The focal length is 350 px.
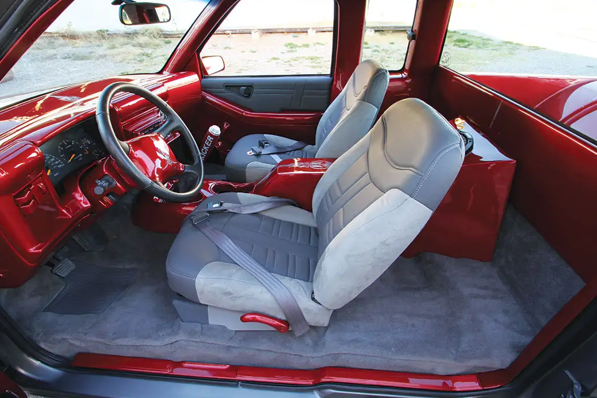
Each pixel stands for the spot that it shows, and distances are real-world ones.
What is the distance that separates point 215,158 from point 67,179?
1.50m

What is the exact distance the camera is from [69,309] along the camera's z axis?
141 cm

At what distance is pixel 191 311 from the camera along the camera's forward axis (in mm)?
1285

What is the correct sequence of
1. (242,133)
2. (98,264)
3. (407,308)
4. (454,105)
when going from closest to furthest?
(407,308) → (98,264) → (454,105) → (242,133)

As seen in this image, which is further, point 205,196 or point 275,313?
point 205,196

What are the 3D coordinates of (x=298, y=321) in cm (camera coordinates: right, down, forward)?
(0, 40, 115)

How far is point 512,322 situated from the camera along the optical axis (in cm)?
130

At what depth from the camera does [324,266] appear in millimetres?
1050

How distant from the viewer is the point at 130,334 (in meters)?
1.31

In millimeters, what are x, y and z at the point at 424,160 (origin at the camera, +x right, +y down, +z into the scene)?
(323, -98, 915)

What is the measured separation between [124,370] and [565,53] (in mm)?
2025

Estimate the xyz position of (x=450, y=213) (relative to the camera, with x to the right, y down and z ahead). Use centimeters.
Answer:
(63, 6, 148)

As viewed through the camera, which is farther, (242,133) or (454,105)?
(242,133)

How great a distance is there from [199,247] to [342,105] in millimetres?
1241

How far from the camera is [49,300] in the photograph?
1.44 metres

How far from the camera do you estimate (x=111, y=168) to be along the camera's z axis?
1.33 m

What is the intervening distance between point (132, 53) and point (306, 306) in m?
2.13

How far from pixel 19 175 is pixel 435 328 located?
1.51 m

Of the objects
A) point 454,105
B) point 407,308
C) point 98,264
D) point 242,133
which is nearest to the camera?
point 407,308

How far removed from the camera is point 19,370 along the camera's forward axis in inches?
48.3

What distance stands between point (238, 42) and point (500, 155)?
2049mm

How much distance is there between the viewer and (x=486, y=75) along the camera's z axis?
192 centimetres

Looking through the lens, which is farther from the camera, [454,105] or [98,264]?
[454,105]
